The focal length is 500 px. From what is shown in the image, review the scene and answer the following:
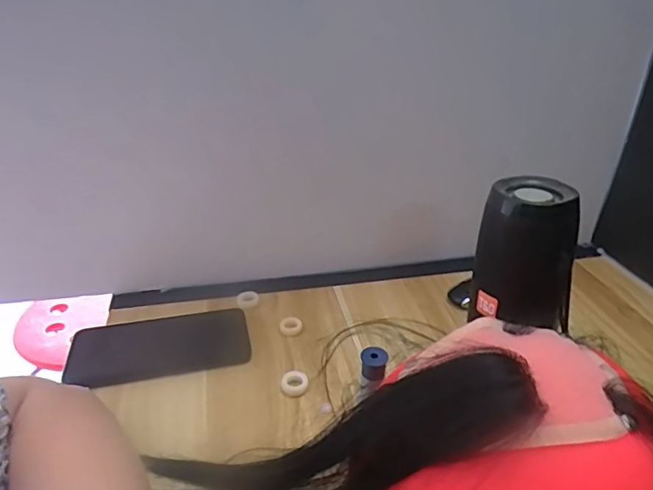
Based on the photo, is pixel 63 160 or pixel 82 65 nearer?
pixel 82 65

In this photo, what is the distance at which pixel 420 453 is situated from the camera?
0.268 metres

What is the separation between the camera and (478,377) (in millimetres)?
268

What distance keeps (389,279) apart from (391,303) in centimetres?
5.8

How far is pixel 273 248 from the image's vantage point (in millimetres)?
551

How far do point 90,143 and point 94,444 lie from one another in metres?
0.200

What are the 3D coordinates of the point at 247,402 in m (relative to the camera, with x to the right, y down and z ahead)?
(-0.066, 0.132, 0.414)

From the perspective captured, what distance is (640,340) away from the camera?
484mm

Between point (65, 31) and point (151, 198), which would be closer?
point (65, 31)

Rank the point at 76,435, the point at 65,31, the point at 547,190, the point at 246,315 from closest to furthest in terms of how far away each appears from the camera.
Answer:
the point at 65,31 → the point at 76,435 → the point at 547,190 → the point at 246,315

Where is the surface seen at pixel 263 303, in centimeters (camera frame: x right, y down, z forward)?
(-6.9, 6.4, 54.4)

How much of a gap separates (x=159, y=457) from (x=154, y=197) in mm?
209

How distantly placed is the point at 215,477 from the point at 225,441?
0.097 ft

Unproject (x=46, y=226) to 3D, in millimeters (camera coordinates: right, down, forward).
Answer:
(-264, -18, 468)

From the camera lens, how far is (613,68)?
523mm

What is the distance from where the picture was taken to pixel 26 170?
0.402 metres

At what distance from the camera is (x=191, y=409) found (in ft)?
1.335

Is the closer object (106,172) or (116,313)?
(106,172)

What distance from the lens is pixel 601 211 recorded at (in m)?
0.632

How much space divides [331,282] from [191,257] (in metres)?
0.162

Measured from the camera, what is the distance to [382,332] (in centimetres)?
50.4

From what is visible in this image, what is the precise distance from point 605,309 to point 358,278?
263mm

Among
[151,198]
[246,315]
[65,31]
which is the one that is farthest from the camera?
[246,315]
